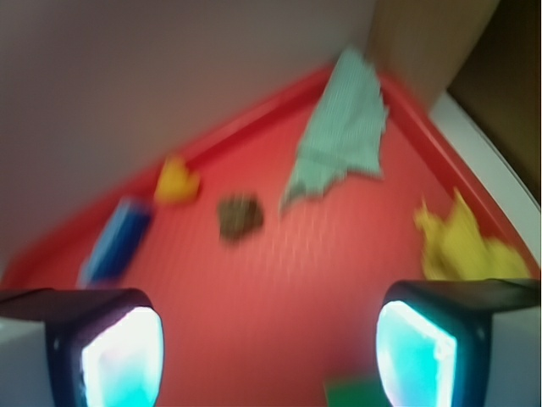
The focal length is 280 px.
What's the distance to pixel (239, 309) from the camera position?
[1] 217 mm [2] 22 mm [3] 101 mm [4] 47 mm
=> 1
What's the distance to pixel (279, 165) from the camera position?
[1] 164 mm [2] 242 mm
=> 2
What's the distance to pixel (249, 359) from the camera position?
[1] 370 mm [2] 208 mm
=> 2
What's the distance to pixel (369, 73) from the camera position?
[1] 237 mm [2] 392 mm
=> 1
